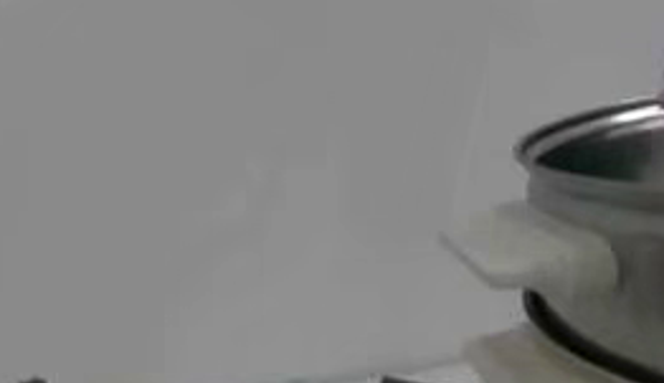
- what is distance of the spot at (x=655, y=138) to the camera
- 48.6 cm.
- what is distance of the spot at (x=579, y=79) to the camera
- 70.1 cm.
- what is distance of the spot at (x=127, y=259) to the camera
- 66.3 cm.
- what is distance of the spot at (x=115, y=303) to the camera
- 66.8 cm.
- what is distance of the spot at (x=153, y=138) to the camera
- 65.0 cm.
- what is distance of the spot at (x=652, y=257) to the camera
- 30.8 cm.
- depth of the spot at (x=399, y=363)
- 71.8 cm.
